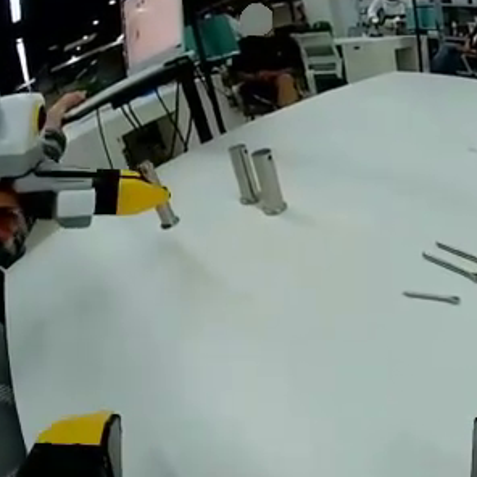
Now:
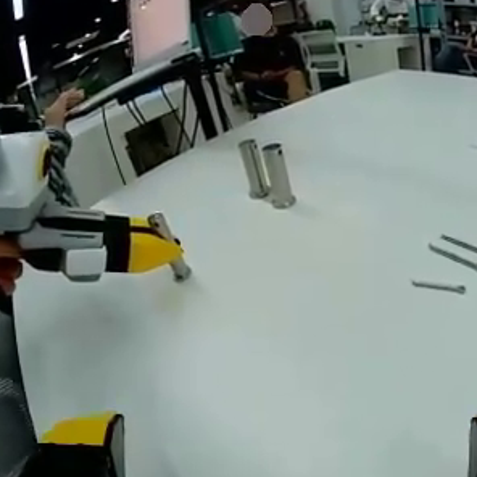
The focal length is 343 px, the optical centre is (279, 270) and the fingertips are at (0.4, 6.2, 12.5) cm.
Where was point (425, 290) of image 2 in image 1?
[418, 300]
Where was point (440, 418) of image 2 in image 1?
[437, 421]
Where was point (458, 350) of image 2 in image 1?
[451, 362]
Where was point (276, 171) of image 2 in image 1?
[266, 177]
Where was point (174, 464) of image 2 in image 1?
[172, 464]
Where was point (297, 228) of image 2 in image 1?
[289, 234]
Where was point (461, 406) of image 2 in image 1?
[458, 408]
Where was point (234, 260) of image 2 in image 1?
[224, 267]
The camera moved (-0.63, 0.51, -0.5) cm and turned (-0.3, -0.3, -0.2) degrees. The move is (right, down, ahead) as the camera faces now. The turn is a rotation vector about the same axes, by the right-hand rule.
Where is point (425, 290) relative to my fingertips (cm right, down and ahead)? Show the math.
In image 1: (418, 300)
Lens distortion: too large to triangulate
Estimated depth: about 22.5 cm
Right of the camera: about 10.3 cm
Down from the camera: about 1.4 cm
From the fingertips = (right, down, depth) - fingertips = (10.3, 1.4, 22.5) - (0.4, 6.2, 12.5) = (9.9, -4.8, 10.0) cm
Is that point where the fingertips would close? no
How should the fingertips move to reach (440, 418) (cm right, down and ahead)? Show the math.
In image 1: (437, 421)
Lens distortion: too large to triangulate
Estimated depth: about 15.4 cm
Right of the camera: about 8.5 cm
Down from the camera: about 7.8 cm
From the fingertips = (right, down, depth) - fingertips = (8.5, 7.8, 15.4) - (0.4, 6.2, 12.5) = (8.1, 1.6, 2.9) cm
Is that point where the fingertips would close? no
